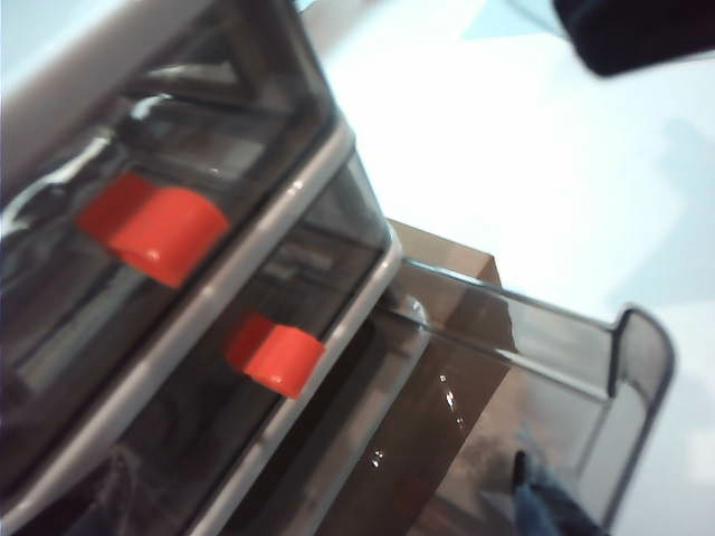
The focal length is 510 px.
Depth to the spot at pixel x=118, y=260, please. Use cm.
11 centimetres
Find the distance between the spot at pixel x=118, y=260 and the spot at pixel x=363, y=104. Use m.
0.42 metres
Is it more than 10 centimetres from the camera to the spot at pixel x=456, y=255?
Yes
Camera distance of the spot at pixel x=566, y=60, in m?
0.44 metres
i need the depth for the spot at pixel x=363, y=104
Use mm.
502 millimetres
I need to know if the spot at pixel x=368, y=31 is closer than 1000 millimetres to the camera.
Yes
